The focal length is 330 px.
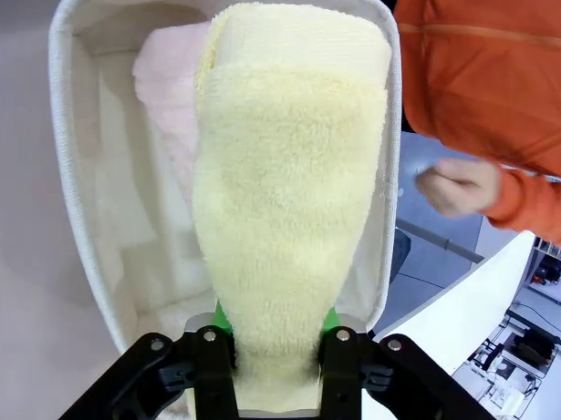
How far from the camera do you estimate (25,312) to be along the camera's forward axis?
22.5 centimetres

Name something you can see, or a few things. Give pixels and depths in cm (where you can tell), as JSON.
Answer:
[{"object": "pale pink towel", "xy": [166, 90]}, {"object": "pale yellow towel", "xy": [289, 190], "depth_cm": 10.5}]

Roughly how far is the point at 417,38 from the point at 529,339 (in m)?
4.940

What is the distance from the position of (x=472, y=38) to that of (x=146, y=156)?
0.430 m

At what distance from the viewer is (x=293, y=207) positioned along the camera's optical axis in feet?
0.350

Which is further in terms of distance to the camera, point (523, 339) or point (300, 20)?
point (523, 339)

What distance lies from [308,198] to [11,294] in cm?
27.9

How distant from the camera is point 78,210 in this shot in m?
0.134

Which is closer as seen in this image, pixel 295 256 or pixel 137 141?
pixel 295 256

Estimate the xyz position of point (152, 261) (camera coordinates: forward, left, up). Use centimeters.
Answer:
(28.7, 11.8, -4.7)

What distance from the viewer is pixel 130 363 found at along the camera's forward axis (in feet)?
0.293

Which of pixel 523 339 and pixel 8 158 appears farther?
pixel 523 339

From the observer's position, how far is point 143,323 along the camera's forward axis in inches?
11.36

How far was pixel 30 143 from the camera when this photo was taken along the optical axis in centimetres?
19.9

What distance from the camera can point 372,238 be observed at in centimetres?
26.5

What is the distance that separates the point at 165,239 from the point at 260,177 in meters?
0.211

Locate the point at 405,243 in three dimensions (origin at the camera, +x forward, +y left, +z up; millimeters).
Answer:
(1461, -582, -156)

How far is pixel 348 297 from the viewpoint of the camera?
299 mm
